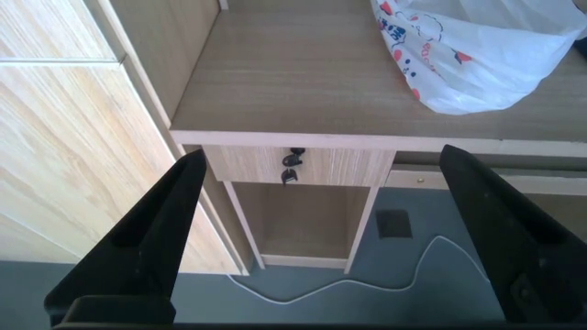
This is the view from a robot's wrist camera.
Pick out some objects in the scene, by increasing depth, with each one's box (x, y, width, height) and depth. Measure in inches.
- wooden drawer: [0, 0, 116, 61], 11.9 in
- white plastic bag: [371, 0, 216, 115], 14.5 in
- wooden cabinet: [0, 0, 587, 275], 17.0 in
- wooden drawer: [385, 152, 202, 43], 18.7 in
- wooden drawer: [204, 146, 191, 41], 19.0 in

